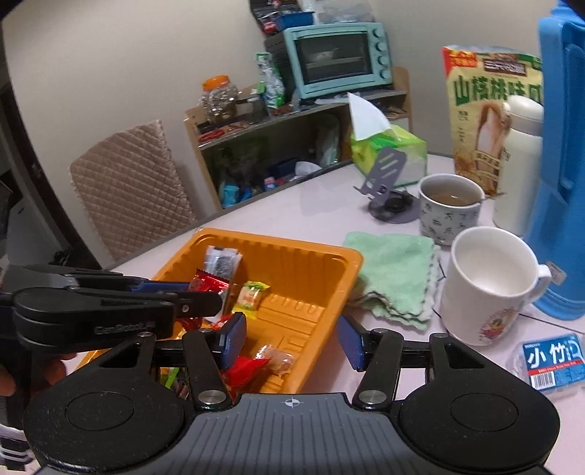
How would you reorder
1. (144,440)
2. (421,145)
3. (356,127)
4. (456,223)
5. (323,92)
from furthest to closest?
(323,92)
(356,127)
(421,145)
(456,223)
(144,440)

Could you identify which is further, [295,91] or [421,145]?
[295,91]

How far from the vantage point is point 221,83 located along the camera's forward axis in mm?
892

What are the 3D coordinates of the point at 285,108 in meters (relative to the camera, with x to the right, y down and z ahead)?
(-0.022, -0.517, 0.887)

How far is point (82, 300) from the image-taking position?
98mm

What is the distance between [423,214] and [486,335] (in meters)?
0.169

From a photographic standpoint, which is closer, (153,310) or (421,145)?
(153,310)

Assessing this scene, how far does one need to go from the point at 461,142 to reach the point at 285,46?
79.3 cm

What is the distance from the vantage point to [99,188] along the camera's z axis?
84.7 cm

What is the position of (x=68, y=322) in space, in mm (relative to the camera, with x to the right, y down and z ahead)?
(-89, 28, 79)

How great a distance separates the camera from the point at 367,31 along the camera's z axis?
0.801m

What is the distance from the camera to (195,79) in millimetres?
958

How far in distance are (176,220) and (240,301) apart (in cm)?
84.6

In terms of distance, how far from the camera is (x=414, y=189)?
431mm

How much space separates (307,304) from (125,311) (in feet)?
0.707

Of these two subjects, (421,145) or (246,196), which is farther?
(246,196)

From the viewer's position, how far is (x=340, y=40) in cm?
82.3

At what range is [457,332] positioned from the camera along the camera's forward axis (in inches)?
8.23

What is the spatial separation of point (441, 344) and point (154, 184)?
1.068 m

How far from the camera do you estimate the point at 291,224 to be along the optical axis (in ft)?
1.411

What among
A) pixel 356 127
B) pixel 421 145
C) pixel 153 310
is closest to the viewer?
pixel 153 310

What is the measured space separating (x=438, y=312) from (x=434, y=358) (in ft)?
0.693

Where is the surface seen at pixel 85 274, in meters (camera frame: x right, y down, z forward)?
(-0.146, 0.016, 0.153)
